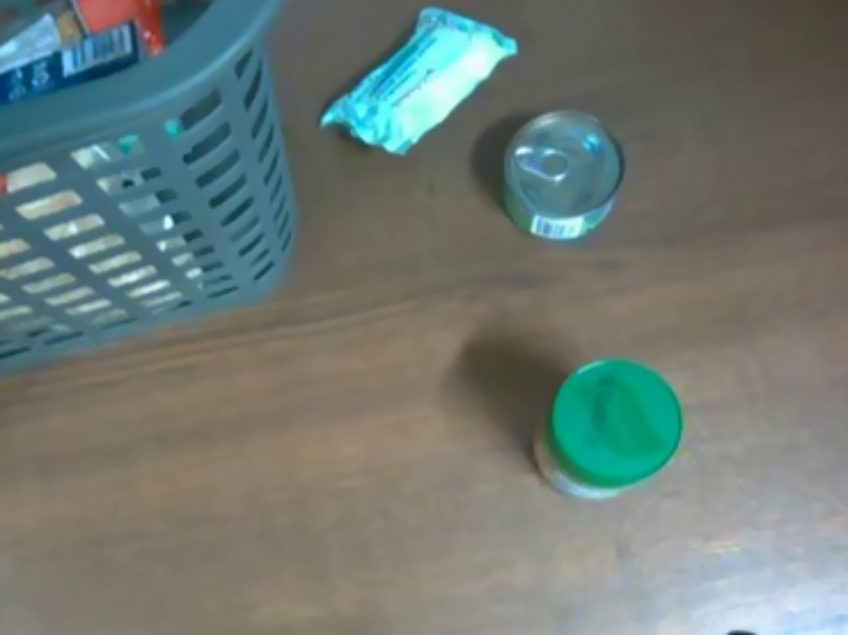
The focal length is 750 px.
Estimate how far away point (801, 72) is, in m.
0.504
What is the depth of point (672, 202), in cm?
49.4
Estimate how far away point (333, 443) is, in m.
0.486
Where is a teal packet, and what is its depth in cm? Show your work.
Position in the image: (420, 79)
Edge pixels: (390, 55), (449, 113)
Size in pixels = sqrt((449 - 390)^2 + (113 - 55)^2) = 83 px
Real size: about 6.0 cm
Distance from the camera = focal length * real size / size in pixels = 750 * 6.0 / 83 = 54.2 cm
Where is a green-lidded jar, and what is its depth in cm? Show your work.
Position in the image: (615, 425)
Edge pixels: (550, 404), (671, 460)
Size in pixels = sqrt((671 - 550)^2 + (460 - 404)^2) = 133 px
Real size: about 6.6 cm
Distance from the camera = focal length * real size / size in pixels = 750 * 6.6 / 133 = 37.2 cm
